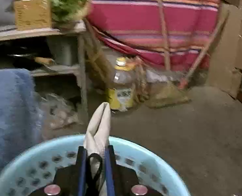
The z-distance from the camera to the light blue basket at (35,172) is 267 millimetres.
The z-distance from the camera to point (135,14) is 1221 millimetres.
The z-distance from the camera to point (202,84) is 1586 millimetres.
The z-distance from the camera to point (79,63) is 872 millimetres.
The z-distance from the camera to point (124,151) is 302 millimetres.
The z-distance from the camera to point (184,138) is 1080 millimetres.
